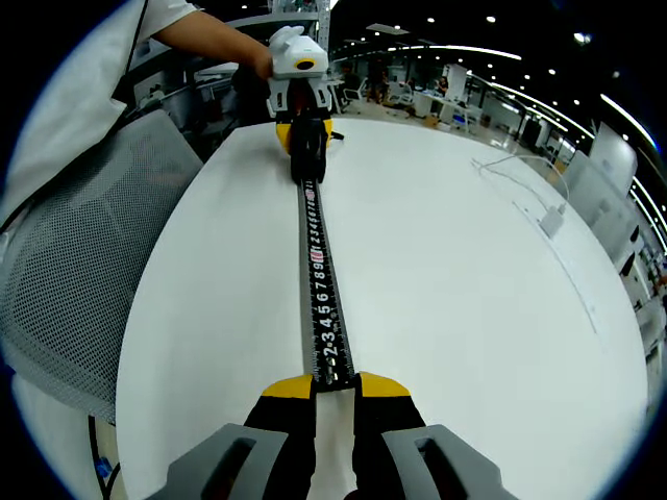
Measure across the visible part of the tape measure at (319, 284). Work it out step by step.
True size ≈ 2.6 cm
Endpoints: (303, 287), (336, 282)
Size in pixels = √((336 - 303)² + (287 - 282)²) = 33 px
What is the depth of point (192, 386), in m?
0.11
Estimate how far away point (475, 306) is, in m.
0.16
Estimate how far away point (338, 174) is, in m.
0.28
